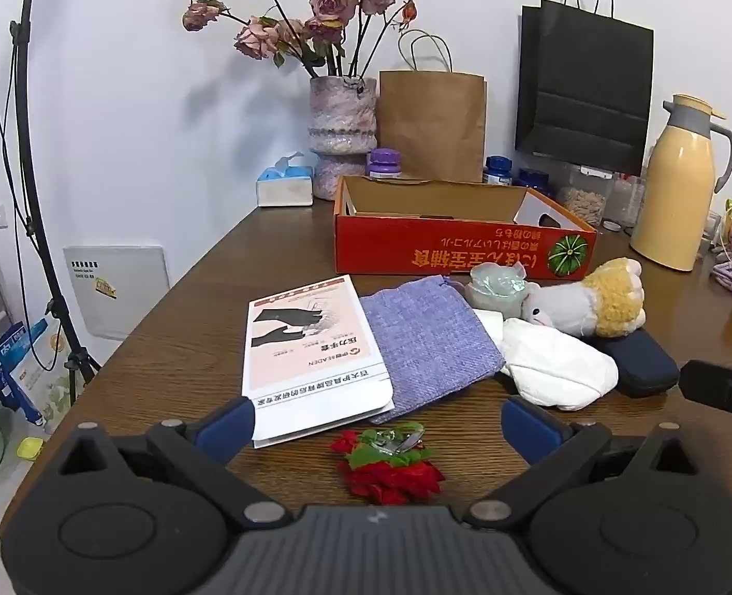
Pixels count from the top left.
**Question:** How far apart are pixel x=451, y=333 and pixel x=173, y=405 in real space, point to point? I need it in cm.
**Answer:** 20.8cm

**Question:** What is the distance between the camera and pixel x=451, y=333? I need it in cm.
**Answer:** 26.5cm

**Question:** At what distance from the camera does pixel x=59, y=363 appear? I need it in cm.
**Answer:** 102.7cm

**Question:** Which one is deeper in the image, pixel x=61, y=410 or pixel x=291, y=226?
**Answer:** pixel x=61, y=410

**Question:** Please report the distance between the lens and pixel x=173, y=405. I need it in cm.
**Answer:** 24.9cm

